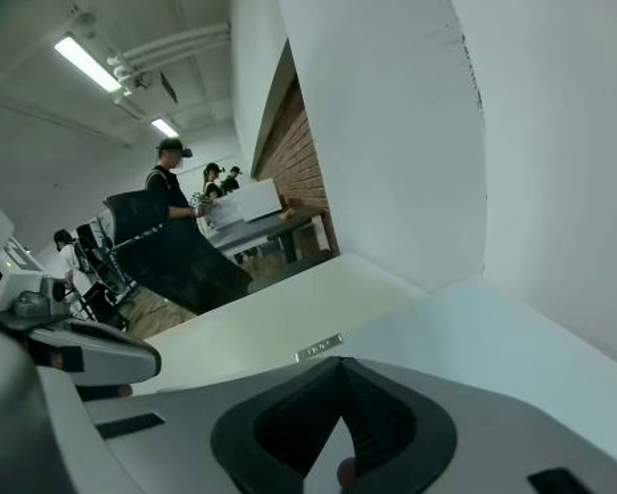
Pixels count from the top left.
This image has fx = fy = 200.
[request] Tell me the distance between the camera and the tall white panel at (384, 117). Roughly is fine. Write numbers in words.
[reply] Twenty-one centimetres
